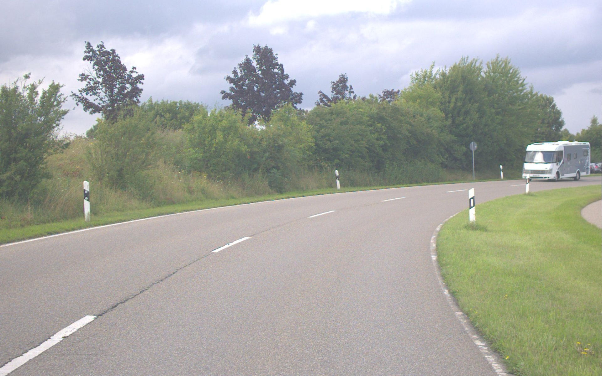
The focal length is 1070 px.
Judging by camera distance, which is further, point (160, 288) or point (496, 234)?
point (496, 234)

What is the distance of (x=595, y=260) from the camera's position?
1740 cm

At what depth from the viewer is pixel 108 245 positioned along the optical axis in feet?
63.6

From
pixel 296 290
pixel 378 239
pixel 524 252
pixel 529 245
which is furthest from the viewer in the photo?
pixel 378 239

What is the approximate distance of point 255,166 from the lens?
161ft

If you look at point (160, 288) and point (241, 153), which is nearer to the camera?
point (160, 288)

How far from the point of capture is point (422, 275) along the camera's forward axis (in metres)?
14.9

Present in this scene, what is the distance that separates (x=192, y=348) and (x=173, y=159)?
34.7 m

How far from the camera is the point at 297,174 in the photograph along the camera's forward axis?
51308 millimetres

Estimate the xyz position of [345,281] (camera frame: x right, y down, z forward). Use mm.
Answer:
(609, 1280, 14144)

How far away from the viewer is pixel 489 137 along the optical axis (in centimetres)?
7909

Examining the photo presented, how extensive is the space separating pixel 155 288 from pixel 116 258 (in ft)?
12.7

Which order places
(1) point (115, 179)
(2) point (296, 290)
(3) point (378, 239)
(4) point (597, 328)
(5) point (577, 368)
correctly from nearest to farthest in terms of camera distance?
(5) point (577, 368), (4) point (597, 328), (2) point (296, 290), (3) point (378, 239), (1) point (115, 179)

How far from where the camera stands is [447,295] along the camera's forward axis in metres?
12.8

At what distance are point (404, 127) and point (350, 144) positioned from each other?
784cm

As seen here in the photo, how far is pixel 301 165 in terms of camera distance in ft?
177

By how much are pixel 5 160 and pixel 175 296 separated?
695 inches

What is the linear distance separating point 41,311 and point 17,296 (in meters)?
1.14

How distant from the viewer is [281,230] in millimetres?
24446

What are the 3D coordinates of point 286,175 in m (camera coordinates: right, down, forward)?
(-0.56, -0.41, 49.03)

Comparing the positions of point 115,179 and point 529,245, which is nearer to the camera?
point 529,245

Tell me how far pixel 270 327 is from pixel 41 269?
5881mm

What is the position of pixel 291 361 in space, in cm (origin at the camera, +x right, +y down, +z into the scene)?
(-6, 138, 843)
